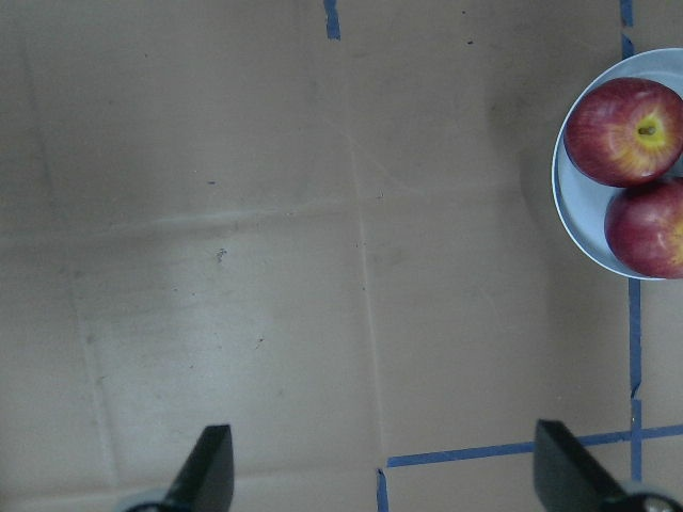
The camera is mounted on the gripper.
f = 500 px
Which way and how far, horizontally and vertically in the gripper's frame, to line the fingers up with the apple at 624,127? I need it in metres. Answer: 0.181 metres to the right, 0.128 metres up.
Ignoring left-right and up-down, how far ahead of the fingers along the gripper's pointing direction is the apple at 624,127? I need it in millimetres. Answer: 197 millimetres.
